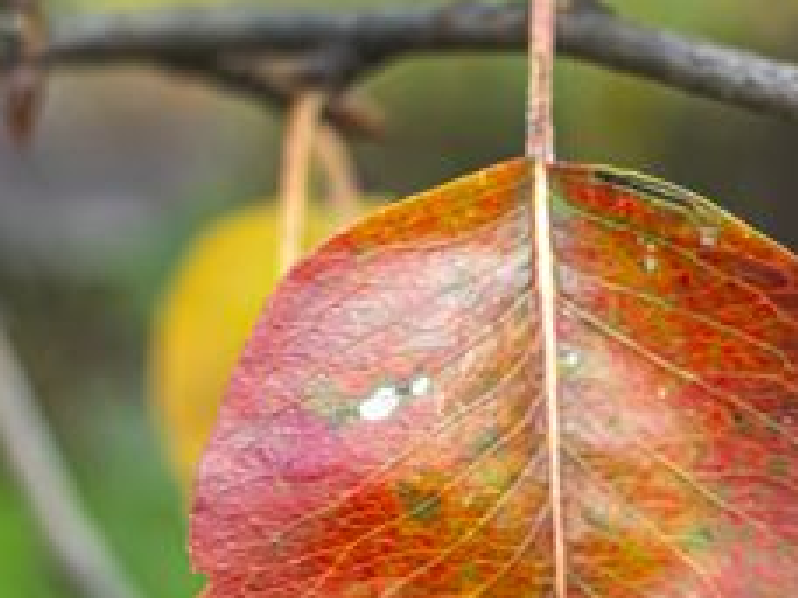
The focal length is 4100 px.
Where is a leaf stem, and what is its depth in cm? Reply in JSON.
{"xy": [295, 176], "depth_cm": 38.9}
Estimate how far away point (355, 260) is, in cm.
31.5
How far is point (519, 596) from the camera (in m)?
0.31
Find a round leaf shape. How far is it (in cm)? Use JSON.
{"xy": [565, 575], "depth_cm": 31.1}
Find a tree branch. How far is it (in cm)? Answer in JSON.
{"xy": [719, 78], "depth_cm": 33.7}
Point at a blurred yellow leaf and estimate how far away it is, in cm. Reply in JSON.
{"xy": [215, 319], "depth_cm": 43.6}
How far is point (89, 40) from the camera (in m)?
0.43
